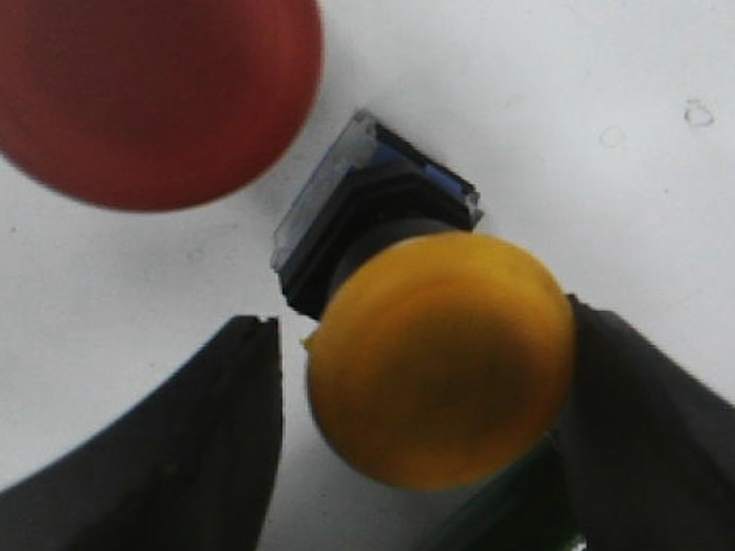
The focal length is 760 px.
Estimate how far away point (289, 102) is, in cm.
8.7
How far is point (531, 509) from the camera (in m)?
0.138
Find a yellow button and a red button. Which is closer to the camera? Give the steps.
Yellow button: pixel (440, 366), depth ~ 10.4 cm
Red button: pixel (131, 22), depth ~ 8.0 cm
Depths: 8.0 < 10.4
Closer: red button
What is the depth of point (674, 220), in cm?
19.9
